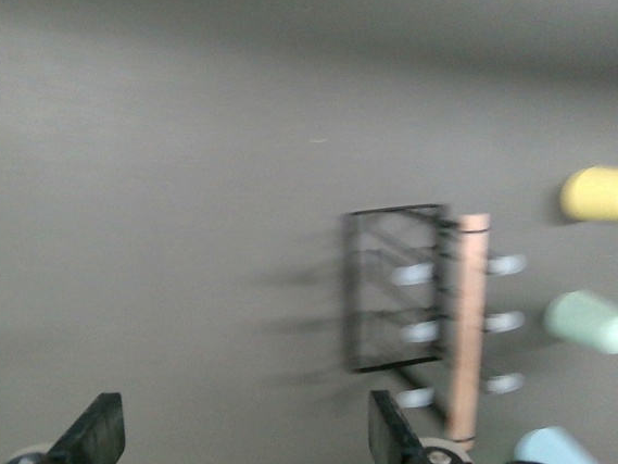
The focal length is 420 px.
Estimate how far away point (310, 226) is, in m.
0.547
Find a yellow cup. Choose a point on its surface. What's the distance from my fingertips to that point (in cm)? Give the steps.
Where the fingertips would meet: at (247, 419), depth ≈ 16.4 cm
Yellow cup: at (590, 190), depth ≈ 57.0 cm
Ahead = object depth - fingertip depth = 57.0 - 16.4 = 40.6 cm
Right of the fingertips ≈ 44.3 cm
Down from the fingertips ≈ -15.7 cm
Distance = sqrt(ahead^2 + right^2 + down^2) = sqrt(40.6^2 + 44.3^2 + (-15.7)^2) = 62.1 cm
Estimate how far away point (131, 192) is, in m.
0.506
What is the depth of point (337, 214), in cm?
54.9
